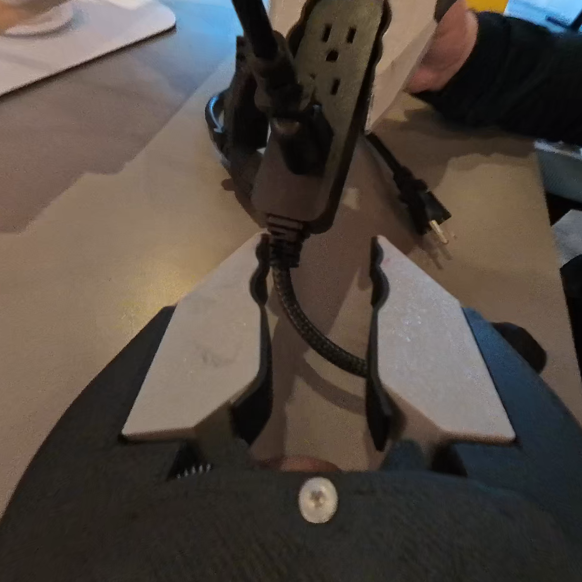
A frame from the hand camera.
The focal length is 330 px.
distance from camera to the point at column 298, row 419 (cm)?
Maybe 17.5 cm.
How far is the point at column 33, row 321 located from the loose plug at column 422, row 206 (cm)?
Around 24.2 cm.
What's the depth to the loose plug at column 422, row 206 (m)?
It's about 0.231 m away.
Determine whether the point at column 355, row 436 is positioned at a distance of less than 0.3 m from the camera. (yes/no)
Yes.
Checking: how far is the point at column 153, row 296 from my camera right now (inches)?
Estimated at 7.7 in.
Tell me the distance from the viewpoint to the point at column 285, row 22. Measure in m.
Depth: 0.159 m.
